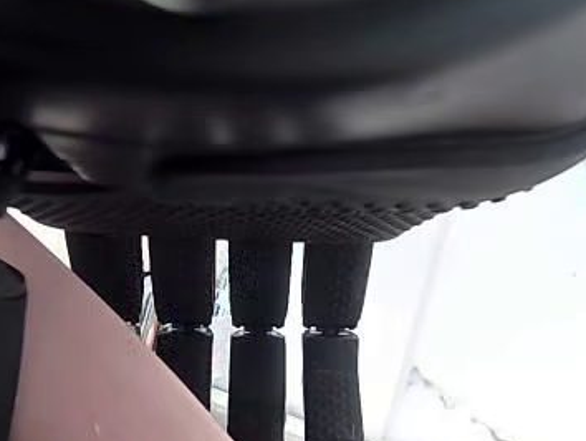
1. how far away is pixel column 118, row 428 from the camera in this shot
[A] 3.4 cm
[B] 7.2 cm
B
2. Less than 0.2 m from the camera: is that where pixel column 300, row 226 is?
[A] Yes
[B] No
A
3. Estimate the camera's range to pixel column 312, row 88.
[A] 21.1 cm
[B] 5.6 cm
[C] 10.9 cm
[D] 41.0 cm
B
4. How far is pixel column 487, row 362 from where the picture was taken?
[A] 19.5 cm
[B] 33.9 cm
B
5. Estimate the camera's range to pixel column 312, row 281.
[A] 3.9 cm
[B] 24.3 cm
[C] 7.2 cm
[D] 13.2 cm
D
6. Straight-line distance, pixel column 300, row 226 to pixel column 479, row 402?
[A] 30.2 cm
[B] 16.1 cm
A
